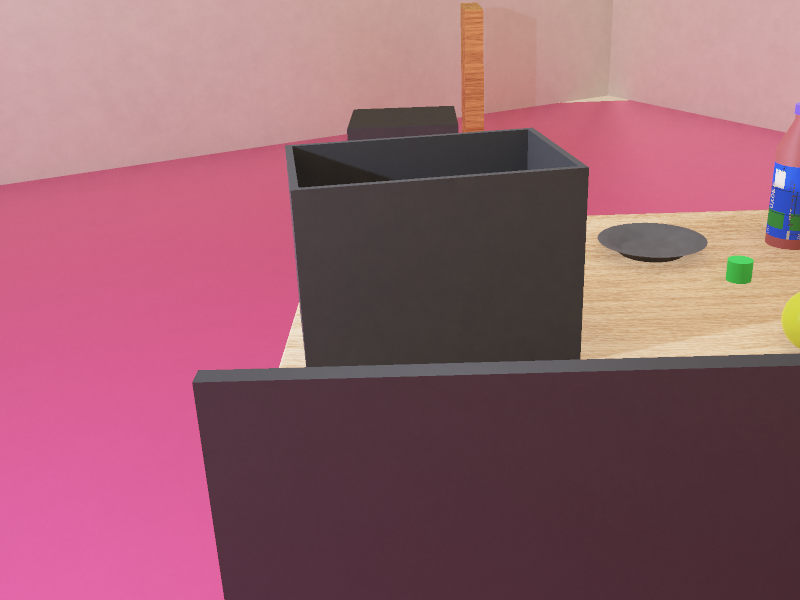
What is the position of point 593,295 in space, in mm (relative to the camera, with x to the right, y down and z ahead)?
(252, -6, 1143)

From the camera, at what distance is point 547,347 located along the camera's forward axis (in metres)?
0.959

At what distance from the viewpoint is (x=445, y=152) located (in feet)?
3.466

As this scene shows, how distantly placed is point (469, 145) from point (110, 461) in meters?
1.255

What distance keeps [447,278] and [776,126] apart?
4259 mm

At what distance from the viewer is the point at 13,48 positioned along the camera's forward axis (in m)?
4.030

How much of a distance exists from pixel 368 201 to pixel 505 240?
0.488 feet

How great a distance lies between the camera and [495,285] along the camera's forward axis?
3.021 ft

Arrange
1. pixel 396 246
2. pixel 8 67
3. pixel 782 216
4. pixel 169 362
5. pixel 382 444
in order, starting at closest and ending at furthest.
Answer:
pixel 382 444, pixel 396 246, pixel 782 216, pixel 169 362, pixel 8 67

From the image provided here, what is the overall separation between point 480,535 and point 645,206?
2971 mm

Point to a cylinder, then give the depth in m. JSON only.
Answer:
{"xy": [739, 269], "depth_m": 1.152}

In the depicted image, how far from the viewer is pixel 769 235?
1287mm

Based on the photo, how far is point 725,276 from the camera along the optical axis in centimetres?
118.6

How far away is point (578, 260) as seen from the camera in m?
0.924

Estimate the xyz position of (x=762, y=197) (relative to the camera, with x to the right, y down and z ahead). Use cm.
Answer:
(145.7, -41.2, 353.5)

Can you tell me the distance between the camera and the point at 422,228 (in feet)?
2.903

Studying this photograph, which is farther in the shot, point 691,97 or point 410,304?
point 691,97

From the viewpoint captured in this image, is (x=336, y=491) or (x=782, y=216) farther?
(x=782, y=216)
